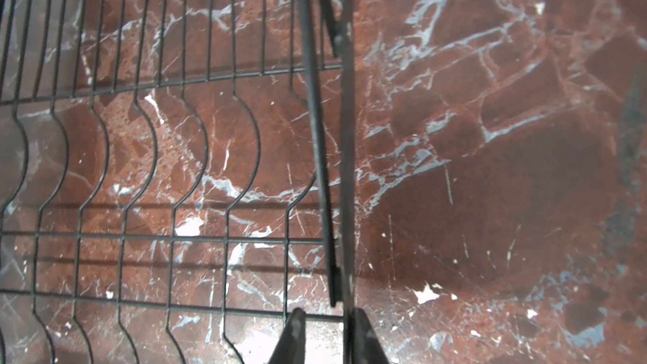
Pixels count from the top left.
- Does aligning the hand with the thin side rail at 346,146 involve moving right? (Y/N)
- Y
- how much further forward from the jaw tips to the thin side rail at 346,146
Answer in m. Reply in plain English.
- 0.085 m forward.
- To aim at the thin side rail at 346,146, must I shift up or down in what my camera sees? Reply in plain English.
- In the picture, up.
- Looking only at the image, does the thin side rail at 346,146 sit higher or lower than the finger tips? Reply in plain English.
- The thin side rail at 346,146 is higher in the image.
